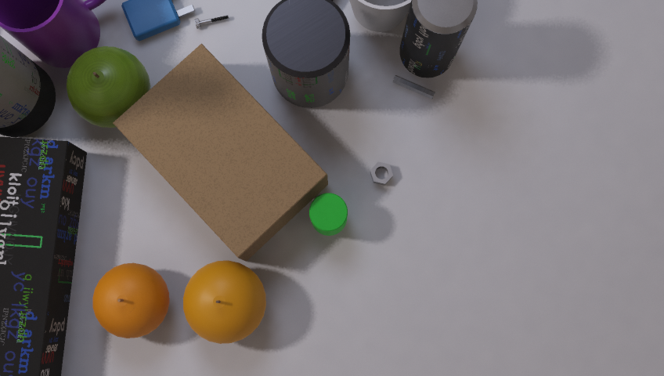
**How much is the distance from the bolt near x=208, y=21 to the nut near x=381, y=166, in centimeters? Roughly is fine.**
22 centimeters

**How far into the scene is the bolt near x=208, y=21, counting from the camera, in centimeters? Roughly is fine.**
76 centimeters

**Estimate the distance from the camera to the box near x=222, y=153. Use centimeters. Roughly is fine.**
68 centimeters

